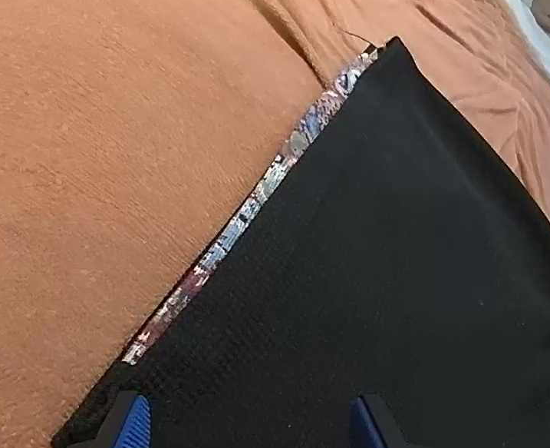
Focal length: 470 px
Query: The spot at pixel (369, 413) nearer to the lens than the spot at pixel (400, 273)?
Result: yes
Query: The spot at pixel (342, 52) is further than the spot at pixel (70, 341) by how much? Use centimetres. Roughly is fine. Spell it out.
Result: eighteen centimetres
Query: Q: distance between the spot at pixel (29, 115) and the spot at pixel (70, 341)? Use centimetres. Roughly is fine. Spell it out.
Result: eight centimetres
Query: If I'm looking through this camera, how far away is the spot at pixel (439, 162)? Use centimetres. Roughly is fine. Spell it out.
Result: twenty-eight centimetres
Query: The spot at pixel (29, 115) is less than 30 centimetres from camera, true?
Result: yes
Query: I'd like the distance from the camera to the spot at pixel (33, 167). Use centimetres. Roughly is fine. Spell it out.
Result: thirteen centimetres
Query: how far apart the spot at pixel (342, 52) and the spot at pixel (400, 273)
Use centimetres. Roughly is fine. Spell it out.
Result: sixteen centimetres
